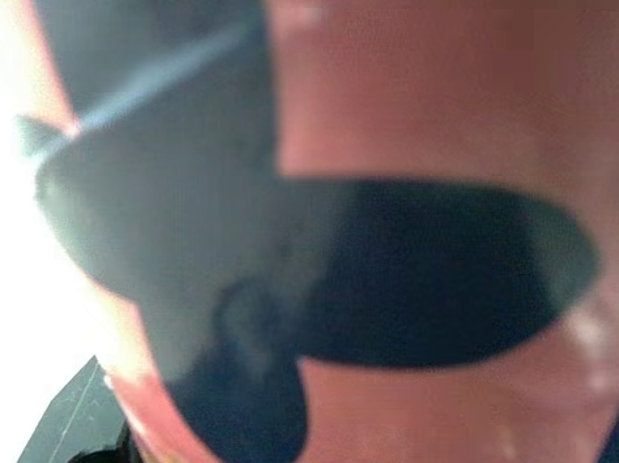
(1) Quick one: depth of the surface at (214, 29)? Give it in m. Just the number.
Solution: 0.047
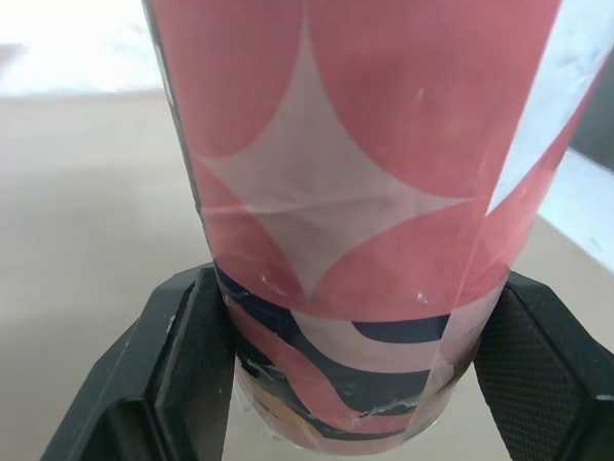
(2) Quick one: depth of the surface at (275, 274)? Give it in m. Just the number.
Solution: 0.059
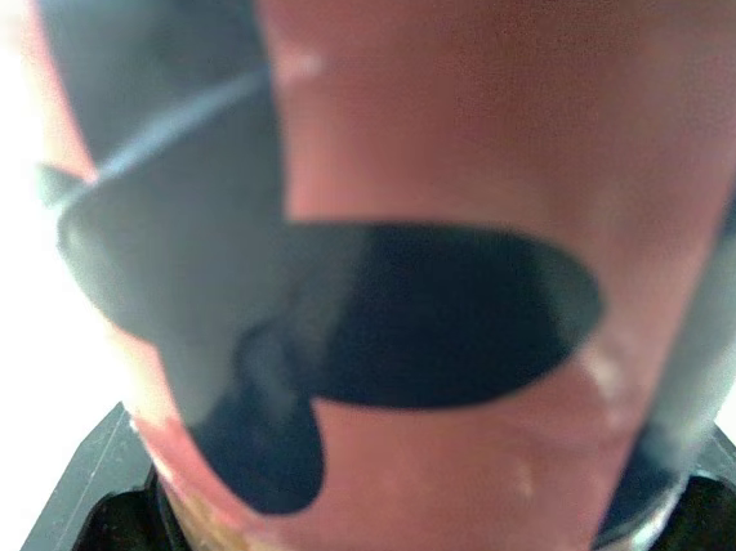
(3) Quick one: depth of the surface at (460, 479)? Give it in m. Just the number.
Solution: 0.053
